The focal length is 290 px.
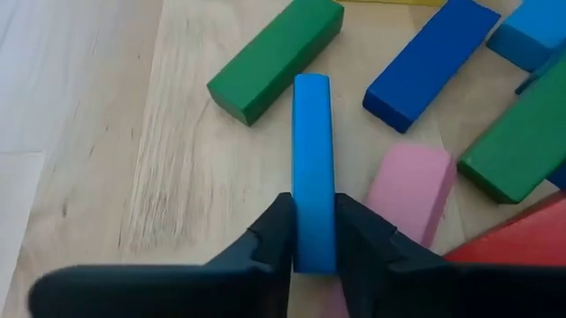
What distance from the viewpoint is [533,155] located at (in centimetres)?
10.2

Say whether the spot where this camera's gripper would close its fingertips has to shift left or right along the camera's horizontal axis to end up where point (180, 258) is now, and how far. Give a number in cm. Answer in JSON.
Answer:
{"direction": "left", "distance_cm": 5.3}

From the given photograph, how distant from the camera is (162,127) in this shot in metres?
0.139

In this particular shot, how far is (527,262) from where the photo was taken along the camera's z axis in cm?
9.5

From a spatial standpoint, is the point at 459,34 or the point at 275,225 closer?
the point at 275,225

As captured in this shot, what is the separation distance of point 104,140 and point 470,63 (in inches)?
7.14

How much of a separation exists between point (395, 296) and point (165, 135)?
4.74 inches

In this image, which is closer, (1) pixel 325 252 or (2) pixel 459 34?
(1) pixel 325 252

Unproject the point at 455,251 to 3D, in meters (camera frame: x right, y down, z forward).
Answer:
(0.063, 0.033, 0.104)

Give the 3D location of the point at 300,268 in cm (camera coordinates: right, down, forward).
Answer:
(0.5, 3.3, 9.0)

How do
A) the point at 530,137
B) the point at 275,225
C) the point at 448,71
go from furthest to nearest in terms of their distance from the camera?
the point at 448,71
the point at 530,137
the point at 275,225

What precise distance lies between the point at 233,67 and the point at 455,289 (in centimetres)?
12.1

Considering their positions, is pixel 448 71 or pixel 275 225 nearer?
pixel 275 225

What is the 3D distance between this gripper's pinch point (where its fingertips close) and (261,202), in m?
0.024

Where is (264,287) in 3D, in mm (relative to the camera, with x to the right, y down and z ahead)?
(-3, 20, 46)

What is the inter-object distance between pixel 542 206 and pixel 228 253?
0.369ft

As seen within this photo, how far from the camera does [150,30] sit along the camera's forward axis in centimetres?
16.1

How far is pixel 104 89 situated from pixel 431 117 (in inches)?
6.42

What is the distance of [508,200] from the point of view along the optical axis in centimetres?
10.3

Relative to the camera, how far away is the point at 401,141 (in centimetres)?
12.7

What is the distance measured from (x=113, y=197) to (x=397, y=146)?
12.5 cm

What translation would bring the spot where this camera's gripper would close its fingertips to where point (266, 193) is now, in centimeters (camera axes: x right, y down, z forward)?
(-1.8, -0.5, 1.4)

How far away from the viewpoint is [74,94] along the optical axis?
0.490 ft

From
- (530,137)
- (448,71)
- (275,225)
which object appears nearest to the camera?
(275,225)

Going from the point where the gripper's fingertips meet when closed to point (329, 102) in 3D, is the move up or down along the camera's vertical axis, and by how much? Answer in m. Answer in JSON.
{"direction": "up", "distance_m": 0.042}

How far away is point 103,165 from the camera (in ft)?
0.440

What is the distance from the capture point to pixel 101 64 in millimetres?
155
